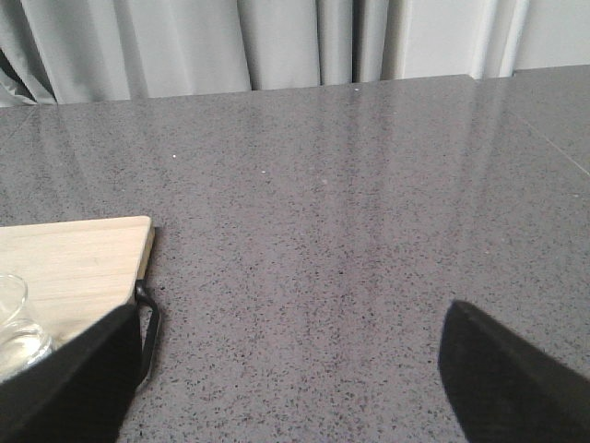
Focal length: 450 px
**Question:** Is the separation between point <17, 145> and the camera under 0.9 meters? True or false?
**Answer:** true

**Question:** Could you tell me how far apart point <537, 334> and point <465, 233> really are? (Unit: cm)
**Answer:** around 12 centimeters

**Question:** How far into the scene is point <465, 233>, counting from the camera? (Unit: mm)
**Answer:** around 419 millimeters

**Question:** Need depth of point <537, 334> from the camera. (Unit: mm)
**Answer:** around 328 millimeters

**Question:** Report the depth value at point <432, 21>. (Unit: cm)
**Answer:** around 69 centimeters

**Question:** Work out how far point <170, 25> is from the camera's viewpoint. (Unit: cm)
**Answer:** around 66 centimeters

